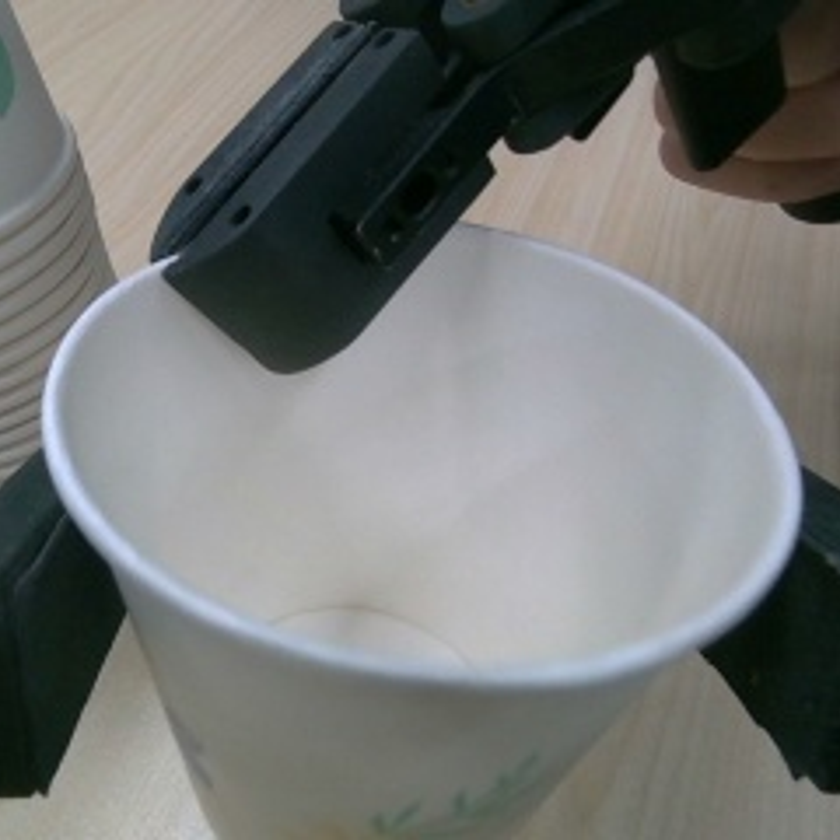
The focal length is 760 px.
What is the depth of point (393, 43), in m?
0.090
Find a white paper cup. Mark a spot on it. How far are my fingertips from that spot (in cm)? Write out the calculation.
Where the fingertips would meet: pixel (387, 471), depth: about 11.4 cm
White paper cup: pixel (428, 533), depth: about 11.4 cm
Forward = object depth - fingertip depth = 11.4 - 11.4 = 0.0 cm
Right of the fingertips: about 0.6 cm
Down from the fingertips: about 0.9 cm
Total distance = sqrt(forward^2 + right^2 + down^2) = sqrt(0.0^2 + 0.6^2 + 0.9^2) = 1.1 cm
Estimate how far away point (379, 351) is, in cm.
9.8
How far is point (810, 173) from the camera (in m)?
0.147
